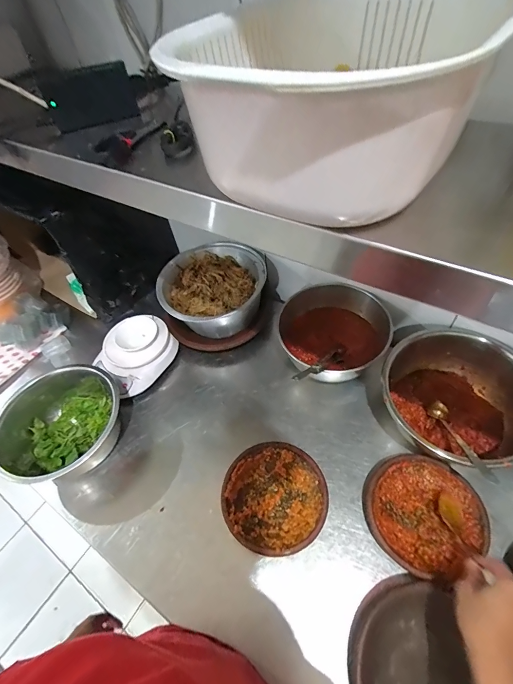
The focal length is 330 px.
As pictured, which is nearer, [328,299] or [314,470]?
[314,470]

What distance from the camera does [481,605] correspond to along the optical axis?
14.10 inches

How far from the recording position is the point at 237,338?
72.0cm

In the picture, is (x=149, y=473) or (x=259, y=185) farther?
(x=149, y=473)

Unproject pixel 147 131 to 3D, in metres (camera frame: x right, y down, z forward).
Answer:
(-0.138, -0.266, 0.419)

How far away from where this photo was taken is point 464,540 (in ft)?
1.563

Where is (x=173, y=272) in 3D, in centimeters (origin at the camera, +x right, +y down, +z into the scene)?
(-18.6, -15.4, 73.8)

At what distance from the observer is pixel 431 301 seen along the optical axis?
60.7cm

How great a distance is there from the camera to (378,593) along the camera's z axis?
460mm

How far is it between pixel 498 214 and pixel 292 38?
0.309m

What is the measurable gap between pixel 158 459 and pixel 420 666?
504 mm

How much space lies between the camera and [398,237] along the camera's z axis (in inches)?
17.60

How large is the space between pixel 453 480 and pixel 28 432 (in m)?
0.764

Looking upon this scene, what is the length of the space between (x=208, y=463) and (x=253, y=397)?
14.8 centimetres

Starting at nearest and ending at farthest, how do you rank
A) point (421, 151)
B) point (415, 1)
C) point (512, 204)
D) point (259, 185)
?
point (421, 151), point (259, 185), point (415, 1), point (512, 204)

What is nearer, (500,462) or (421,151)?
(421,151)

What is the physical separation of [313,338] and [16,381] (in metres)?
0.674

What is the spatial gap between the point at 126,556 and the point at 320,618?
300mm

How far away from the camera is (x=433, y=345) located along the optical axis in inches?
24.70

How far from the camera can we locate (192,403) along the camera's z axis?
681mm

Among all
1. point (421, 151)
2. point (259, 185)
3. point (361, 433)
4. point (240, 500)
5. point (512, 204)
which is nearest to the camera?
point (421, 151)

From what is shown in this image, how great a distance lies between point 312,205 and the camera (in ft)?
0.810

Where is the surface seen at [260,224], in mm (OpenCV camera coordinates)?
(9, -261, 736)
